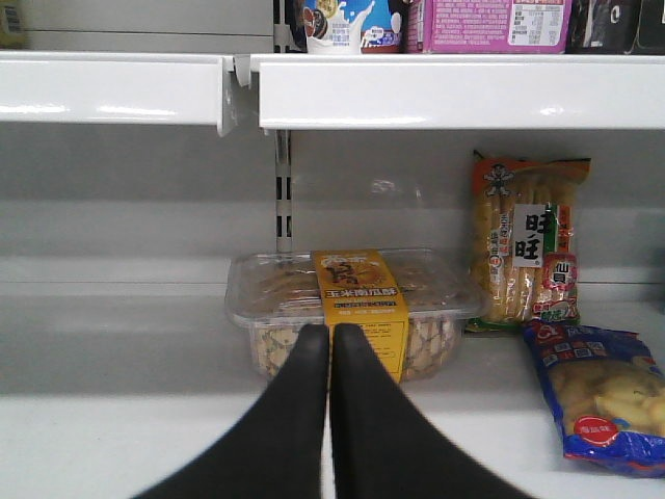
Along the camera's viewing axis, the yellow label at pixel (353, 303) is 451 millimeters out.
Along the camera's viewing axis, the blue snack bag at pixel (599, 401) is 414 millimeters out.
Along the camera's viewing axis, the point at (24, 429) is 433 millimeters out.
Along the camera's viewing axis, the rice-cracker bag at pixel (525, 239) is 575 millimeters out.
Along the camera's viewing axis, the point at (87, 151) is 604 millimeters out.
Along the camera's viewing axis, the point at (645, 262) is 670 millimeters out.
